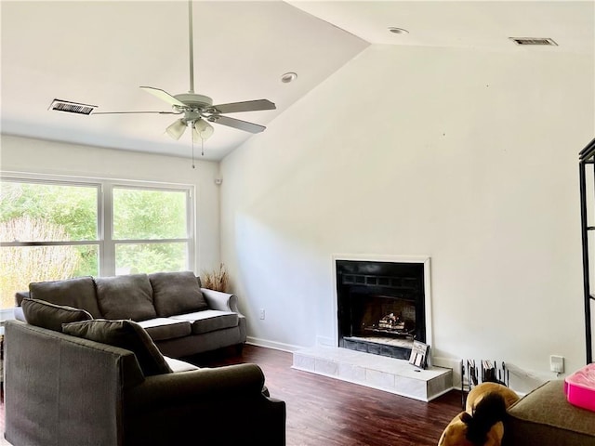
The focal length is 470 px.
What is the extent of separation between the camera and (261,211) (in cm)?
584

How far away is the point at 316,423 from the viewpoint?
11.1 feet

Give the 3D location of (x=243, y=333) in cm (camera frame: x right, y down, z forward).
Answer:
(-62, 126, 539)

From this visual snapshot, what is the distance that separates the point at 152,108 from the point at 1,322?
2.55 metres

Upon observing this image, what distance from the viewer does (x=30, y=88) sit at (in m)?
3.99

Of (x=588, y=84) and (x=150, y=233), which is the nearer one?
(x=588, y=84)

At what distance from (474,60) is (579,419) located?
3.30m

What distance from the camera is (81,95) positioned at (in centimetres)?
422

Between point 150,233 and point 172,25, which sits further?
point 150,233

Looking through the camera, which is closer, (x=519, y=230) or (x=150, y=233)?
(x=519, y=230)

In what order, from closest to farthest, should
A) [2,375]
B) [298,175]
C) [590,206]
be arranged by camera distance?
1. [590,206]
2. [2,375]
3. [298,175]

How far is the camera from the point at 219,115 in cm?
325

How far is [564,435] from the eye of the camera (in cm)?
151

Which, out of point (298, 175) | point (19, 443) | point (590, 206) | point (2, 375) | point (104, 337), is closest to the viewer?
point (104, 337)

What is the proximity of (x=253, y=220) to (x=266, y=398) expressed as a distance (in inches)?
141

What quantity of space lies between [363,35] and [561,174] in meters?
2.06

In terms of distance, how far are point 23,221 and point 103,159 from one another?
1066 mm

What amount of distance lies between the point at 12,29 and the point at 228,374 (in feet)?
9.46

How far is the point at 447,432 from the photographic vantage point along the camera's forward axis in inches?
65.2

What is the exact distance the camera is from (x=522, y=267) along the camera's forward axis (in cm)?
383

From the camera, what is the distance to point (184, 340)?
4758mm

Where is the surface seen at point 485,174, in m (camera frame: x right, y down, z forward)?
(1.61, -0.42, 4.03)

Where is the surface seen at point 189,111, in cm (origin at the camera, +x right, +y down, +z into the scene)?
(-70, -72, 306)
